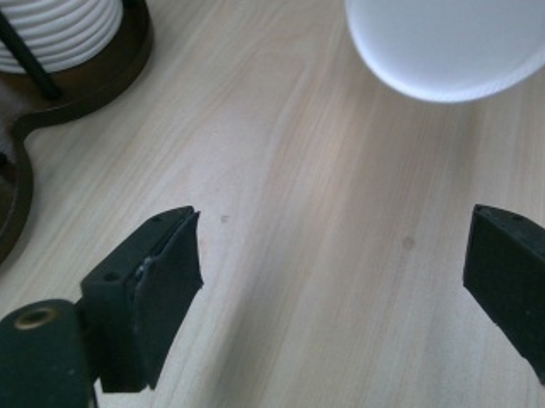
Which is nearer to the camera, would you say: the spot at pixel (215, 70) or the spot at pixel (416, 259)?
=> the spot at pixel (416, 259)
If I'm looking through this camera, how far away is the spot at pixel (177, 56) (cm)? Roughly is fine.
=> 20 cm
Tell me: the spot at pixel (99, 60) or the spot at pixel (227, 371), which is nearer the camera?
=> the spot at pixel (227, 371)
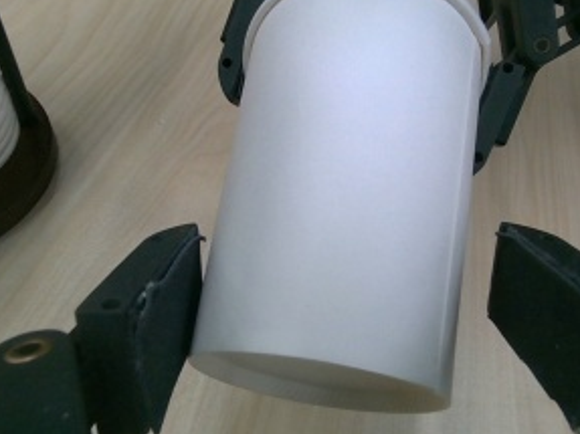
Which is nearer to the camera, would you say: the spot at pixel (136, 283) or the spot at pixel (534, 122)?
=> the spot at pixel (136, 283)
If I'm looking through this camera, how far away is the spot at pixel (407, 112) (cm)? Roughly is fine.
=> 9 cm
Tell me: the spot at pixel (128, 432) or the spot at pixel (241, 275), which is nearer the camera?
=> the spot at pixel (128, 432)
